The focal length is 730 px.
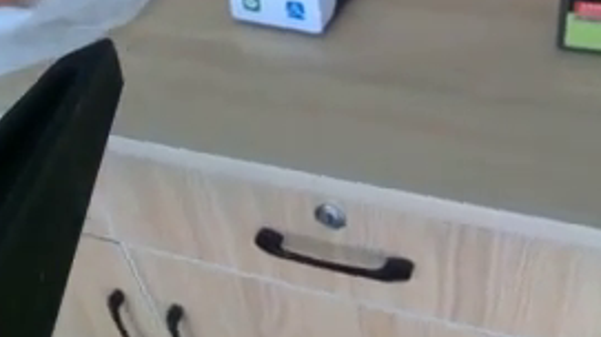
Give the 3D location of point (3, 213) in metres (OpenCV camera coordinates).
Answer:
(-0.033, 0.005, 0.086)

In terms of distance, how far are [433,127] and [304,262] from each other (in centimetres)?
14.5

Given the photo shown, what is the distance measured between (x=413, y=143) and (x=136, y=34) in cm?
29.2

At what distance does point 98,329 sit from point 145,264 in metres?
0.218

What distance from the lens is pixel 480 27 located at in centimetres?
60.8

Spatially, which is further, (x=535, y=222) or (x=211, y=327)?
(x=211, y=327)

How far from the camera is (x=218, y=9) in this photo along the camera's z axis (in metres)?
0.681

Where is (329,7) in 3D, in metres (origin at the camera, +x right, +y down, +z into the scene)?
(0.025, -0.139, 0.618)

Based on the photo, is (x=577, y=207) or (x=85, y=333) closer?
(x=577, y=207)

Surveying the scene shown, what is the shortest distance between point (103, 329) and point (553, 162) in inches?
23.18

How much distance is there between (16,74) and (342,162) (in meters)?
0.310

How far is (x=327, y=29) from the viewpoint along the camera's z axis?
0.635 metres

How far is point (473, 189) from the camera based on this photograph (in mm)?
493

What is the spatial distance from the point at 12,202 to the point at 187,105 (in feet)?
1.683

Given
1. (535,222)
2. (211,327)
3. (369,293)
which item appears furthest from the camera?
(211,327)

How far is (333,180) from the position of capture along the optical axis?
51.6cm

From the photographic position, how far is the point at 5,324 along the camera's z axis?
84 mm

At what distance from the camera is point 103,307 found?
0.832 m

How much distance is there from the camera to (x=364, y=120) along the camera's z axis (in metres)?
0.552

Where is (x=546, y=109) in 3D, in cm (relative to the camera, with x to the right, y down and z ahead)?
(18.5, -4.4, 53.2)

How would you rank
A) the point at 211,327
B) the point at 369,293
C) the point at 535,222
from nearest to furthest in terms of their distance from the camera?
1. the point at 535,222
2. the point at 369,293
3. the point at 211,327

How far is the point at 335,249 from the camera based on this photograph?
56.6cm

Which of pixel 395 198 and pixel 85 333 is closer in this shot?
pixel 395 198
